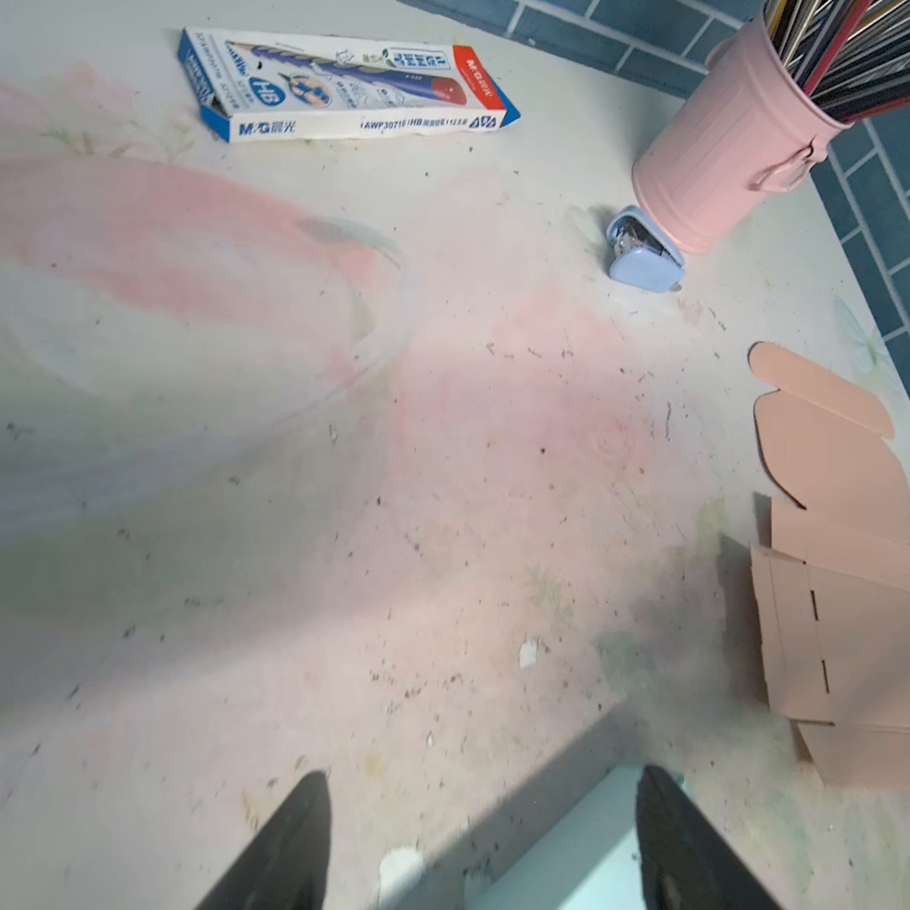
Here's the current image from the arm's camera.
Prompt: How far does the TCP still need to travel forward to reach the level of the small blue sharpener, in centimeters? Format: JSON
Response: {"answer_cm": 32.4}

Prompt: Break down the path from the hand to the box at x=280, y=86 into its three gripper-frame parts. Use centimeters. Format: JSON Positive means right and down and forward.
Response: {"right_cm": -9.9, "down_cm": -14.7, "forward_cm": 26.4}

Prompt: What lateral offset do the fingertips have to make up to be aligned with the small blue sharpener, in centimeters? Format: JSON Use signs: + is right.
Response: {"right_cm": 12.3}

